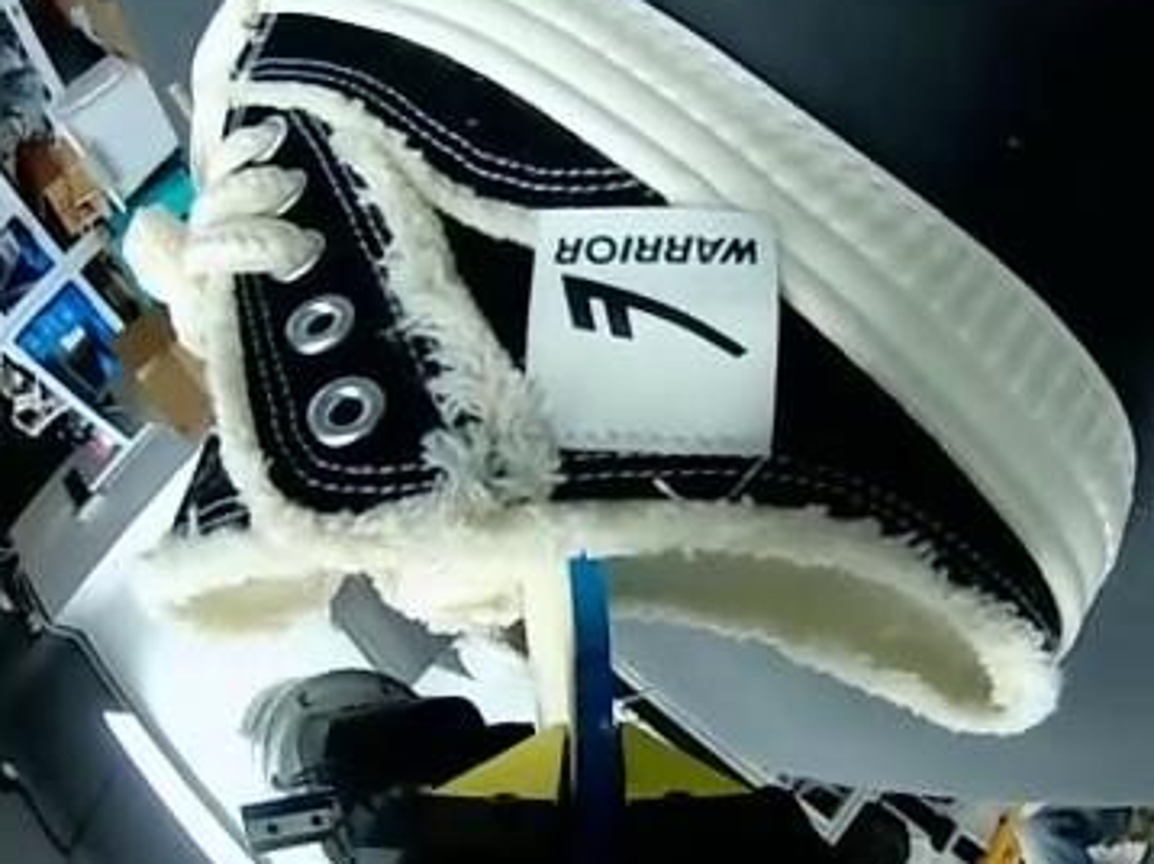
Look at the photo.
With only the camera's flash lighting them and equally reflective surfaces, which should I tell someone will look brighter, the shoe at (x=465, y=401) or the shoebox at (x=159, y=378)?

the shoe

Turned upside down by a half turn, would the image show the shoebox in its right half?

yes

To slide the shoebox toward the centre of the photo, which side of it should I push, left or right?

left

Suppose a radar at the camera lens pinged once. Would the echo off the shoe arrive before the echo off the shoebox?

yes

